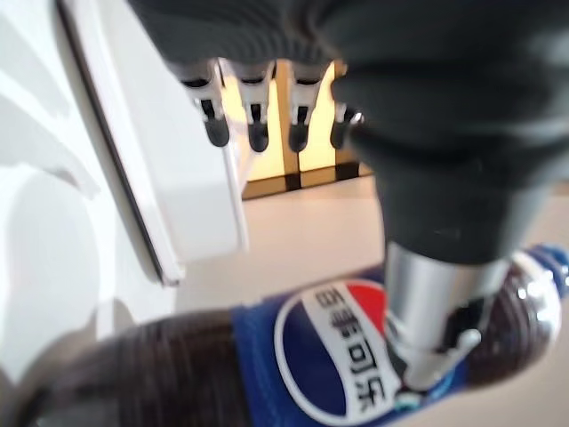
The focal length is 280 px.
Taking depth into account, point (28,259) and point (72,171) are 0.064 metres apart.
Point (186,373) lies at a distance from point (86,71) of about 0.203 metres.
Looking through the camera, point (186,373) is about 0.087 metres away.
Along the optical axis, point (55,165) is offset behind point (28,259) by 0.028 metres.
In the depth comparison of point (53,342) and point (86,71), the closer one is point (53,342).
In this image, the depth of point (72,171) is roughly 0.153 metres.
